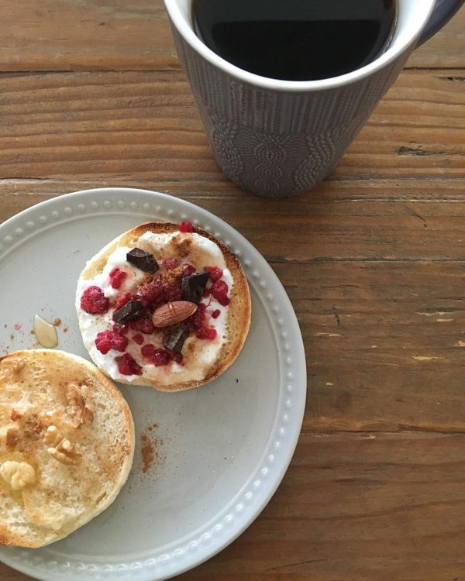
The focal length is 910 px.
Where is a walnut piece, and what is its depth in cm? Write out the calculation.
Location: (79, 404)
Edges: (74, 383), (83, 423)
Apparent size = sqrt((83 - 74)**2 + (423 - 383)**2) = 41 px
Physical size ~ 2.1 cm
Distance from the camera = focal length * physical size / apparent size = 910 * 2.1 / 41 = 46.6 cm
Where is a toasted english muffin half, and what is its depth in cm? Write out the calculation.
Location: (155, 293)
Edges: (77, 311), (249, 302)
Apparent size = sqrt((249 - 77)**2 + (311 - 302)**2) = 172 px
Physical size ~ 9.1 cm
Distance from the camera = focal length * physical size / apparent size = 910 * 9.1 / 172 = 48.1 cm
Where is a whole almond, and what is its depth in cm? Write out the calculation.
Location: (173, 313)
Edges: (152, 320), (196, 305)
Apparent size = sqrt((196 - 152)**2 + (320 - 305)**2) = 46 px
Physical size ~ 2.4 cm
Distance from the camera = focal length * physical size / apparent size = 910 * 2.4 / 46 = 47.5 cm
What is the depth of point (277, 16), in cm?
39.5
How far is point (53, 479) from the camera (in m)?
0.473
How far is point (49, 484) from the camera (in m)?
0.473
